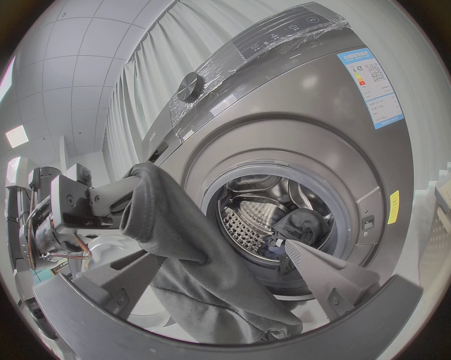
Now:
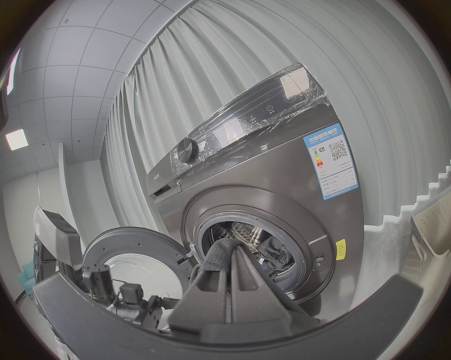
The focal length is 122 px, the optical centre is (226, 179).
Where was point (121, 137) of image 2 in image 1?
[122, 122]
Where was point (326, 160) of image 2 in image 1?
[367, 80]
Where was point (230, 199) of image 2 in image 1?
[247, 142]
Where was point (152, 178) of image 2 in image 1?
[148, 141]
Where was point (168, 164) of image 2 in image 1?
[166, 115]
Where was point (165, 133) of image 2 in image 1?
hidden
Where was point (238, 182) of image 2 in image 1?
[260, 111]
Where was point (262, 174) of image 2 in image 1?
[294, 96]
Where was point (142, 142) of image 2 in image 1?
[143, 125]
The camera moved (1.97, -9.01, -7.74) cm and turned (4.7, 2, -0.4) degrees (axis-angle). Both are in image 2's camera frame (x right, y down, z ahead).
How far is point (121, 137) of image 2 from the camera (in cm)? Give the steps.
Same point in image 1: (122, 122)
Lens distortion: too large to triangulate
Depth ~ 137.6 cm
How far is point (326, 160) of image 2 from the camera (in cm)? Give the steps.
Same point in image 1: (367, 80)
Lens distortion: too large to triangulate
Depth ~ 16.1 cm
